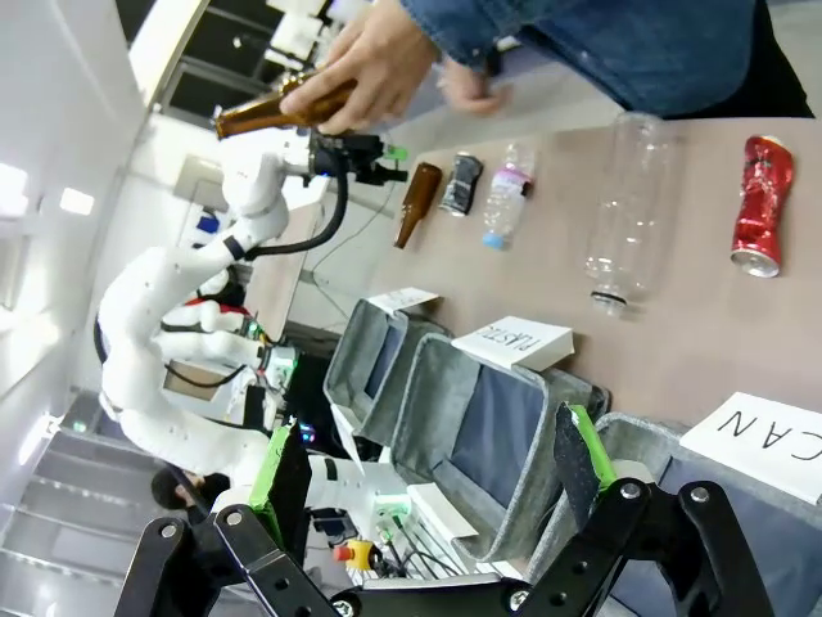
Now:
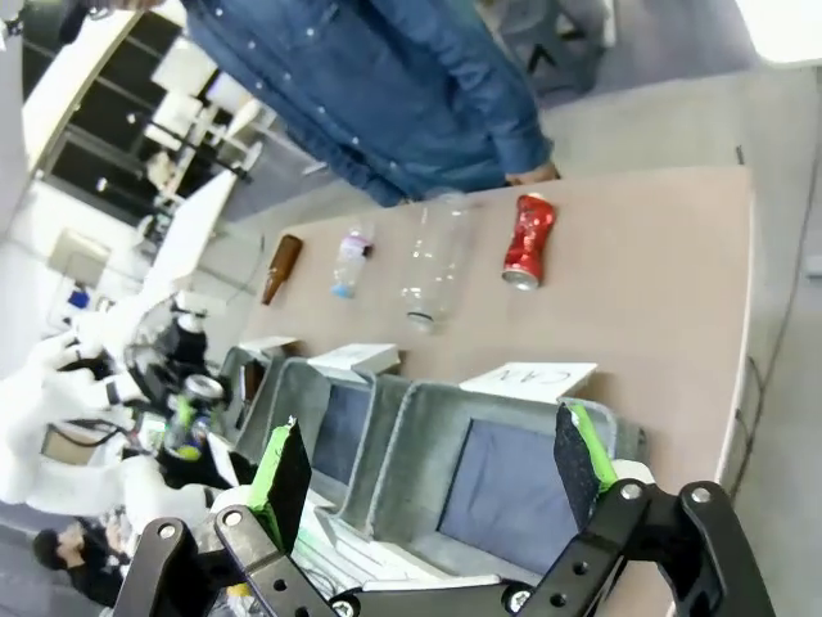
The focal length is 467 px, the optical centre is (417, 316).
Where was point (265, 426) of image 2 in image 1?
[395, 406]
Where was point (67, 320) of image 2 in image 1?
[196, 246]
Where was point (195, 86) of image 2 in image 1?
[315, 6]
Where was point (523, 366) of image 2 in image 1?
[760, 408]
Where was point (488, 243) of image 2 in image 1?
[700, 197]
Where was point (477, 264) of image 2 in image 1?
[685, 225]
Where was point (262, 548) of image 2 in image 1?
on the gripper
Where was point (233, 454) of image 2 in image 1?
[358, 438]
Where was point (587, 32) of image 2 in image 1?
out of view
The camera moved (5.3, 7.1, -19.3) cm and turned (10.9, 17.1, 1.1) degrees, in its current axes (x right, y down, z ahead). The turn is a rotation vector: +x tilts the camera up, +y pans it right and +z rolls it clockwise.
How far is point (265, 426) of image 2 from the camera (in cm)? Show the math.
Same point in image 1: (395, 406)
Lens distortion: too large to triangulate
Estimated depth ≈ 82.1 cm
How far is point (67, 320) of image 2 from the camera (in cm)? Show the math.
Same point in image 1: (196, 246)
Lens distortion: too large to triangulate
Estimated depth ≈ 423.0 cm
